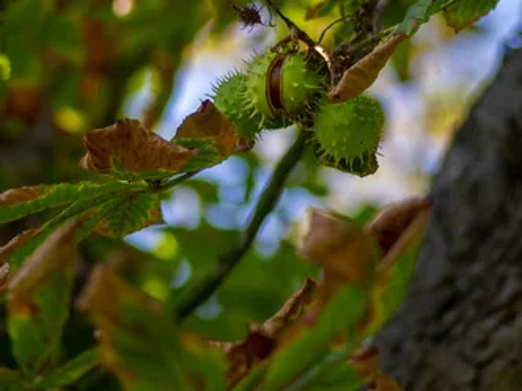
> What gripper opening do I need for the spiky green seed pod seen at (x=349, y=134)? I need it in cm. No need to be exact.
5 centimeters
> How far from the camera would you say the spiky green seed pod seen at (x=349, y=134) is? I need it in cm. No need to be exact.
101 centimeters
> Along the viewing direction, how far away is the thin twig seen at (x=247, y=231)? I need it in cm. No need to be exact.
115 centimeters
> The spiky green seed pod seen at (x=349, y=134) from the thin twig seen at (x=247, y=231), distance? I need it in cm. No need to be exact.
18 centimeters
